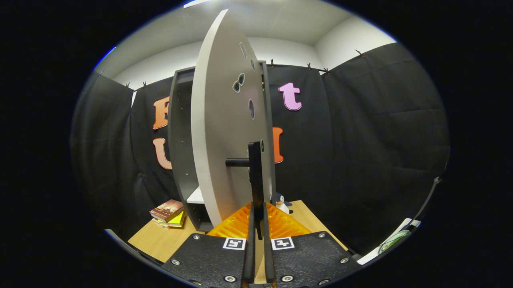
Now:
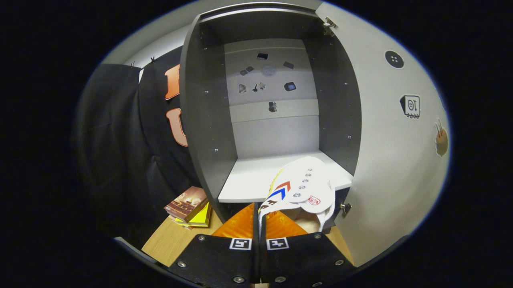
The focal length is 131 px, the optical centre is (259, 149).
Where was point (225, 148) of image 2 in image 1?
[191, 173]
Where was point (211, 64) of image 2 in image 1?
[185, 119]
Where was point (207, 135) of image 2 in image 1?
[181, 166]
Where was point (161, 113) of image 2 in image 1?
[148, 138]
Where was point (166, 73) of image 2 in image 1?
[154, 104]
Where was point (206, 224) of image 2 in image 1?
[180, 225]
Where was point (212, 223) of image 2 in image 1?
[185, 225]
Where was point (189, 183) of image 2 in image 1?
[168, 198]
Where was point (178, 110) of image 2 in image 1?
[163, 140]
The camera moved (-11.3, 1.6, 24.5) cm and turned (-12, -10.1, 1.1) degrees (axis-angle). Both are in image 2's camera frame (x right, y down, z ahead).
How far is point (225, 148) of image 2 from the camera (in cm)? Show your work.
Same point in image 1: (191, 173)
Lens distortion: too large to triangulate
Depth ≈ 36.5 cm
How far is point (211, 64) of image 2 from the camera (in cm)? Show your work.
Same point in image 1: (185, 119)
Lens distortion: too large to triangulate
Depth ≈ 28.0 cm
